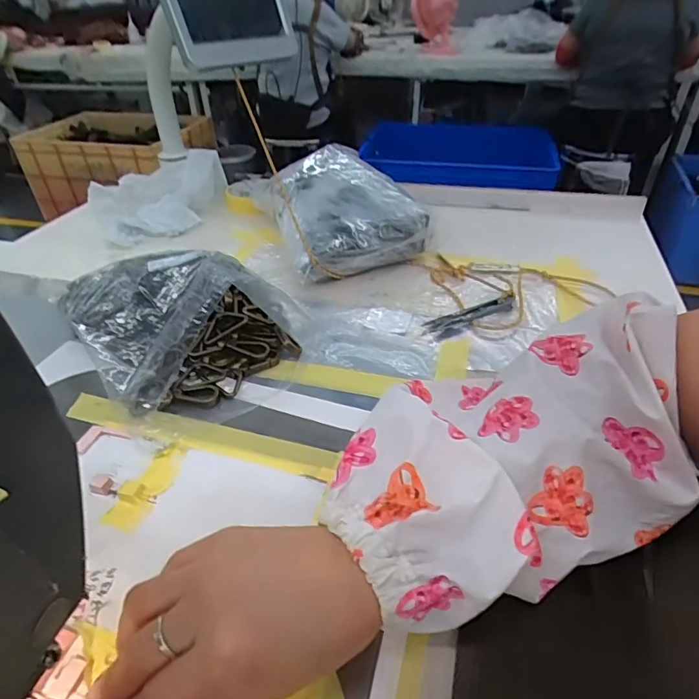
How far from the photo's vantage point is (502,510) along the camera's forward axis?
21.3cm

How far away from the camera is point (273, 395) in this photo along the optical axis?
378mm

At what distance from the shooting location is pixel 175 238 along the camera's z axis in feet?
2.131

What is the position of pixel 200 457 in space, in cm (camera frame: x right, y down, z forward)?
(-10.1, 7.4, 33.0)

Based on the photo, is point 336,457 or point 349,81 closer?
point 336,457

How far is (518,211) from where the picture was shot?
681 millimetres

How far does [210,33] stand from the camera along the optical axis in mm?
505

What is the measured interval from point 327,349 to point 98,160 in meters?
2.558

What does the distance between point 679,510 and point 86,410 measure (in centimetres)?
38.4

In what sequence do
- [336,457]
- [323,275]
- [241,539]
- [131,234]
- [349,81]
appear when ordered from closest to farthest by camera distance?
[241,539] → [336,457] → [323,275] → [131,234] → [349,81]

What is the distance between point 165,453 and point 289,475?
90 millimetres

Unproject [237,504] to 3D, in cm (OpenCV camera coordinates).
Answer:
(-7.0, 9.7, 30.4)

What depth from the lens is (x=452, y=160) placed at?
203.0 centimetres

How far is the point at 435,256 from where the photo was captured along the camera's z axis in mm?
566

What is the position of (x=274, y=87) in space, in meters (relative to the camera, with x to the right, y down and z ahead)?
(-0.337, -1.181, 2.194)

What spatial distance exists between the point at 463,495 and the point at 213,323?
277mm

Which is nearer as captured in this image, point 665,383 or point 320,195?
point 665,383

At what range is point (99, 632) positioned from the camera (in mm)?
246

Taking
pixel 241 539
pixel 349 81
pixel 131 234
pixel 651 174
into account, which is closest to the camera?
pixel 241 539

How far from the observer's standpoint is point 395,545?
207 millimetres

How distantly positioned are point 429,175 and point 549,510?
6.950ft

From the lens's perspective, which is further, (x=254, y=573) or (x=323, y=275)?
(x=323, y=275)

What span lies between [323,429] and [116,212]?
1.610ft
